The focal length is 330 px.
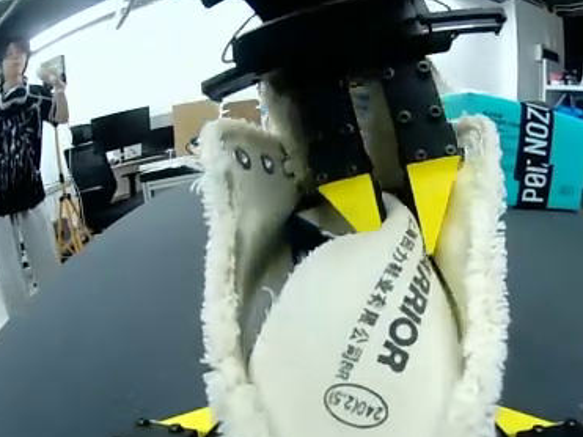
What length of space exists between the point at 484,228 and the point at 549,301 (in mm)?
134

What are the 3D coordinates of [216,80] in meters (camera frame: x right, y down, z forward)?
(-0.037, -0.065, 0.143)

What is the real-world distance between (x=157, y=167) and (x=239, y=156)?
1411 mm

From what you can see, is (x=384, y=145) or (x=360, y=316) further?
(x=384, y=145)

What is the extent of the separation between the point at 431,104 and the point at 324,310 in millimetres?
88

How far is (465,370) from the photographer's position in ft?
0.211

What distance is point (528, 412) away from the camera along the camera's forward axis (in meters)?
0.087

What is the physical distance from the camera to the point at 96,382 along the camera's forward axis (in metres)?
0.131

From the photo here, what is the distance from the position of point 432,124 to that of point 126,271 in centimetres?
26.0

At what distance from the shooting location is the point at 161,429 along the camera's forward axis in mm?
71

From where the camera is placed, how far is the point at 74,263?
30.4cm

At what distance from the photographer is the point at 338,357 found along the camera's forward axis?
0.264ft

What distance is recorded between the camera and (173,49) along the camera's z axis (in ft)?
9.895

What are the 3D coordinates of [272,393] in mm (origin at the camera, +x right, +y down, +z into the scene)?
(-6, 43, 74)

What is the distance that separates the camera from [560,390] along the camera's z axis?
9.2cm

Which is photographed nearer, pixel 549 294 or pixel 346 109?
pixel 346 109

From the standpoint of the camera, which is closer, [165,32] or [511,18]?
[511,18]

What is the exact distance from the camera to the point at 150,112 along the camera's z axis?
3.177 metres

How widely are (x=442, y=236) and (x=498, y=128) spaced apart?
32.5 cm

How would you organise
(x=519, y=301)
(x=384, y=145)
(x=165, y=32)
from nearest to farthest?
1. (x=384, y=145)
2. (x=519, y=301)
3. (x=165, y=32)

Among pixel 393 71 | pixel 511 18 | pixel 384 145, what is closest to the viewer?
pixel 393 71

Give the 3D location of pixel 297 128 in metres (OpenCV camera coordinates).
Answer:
(0.002, -0.039, 0.139)

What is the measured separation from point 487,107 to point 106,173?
8.316ft
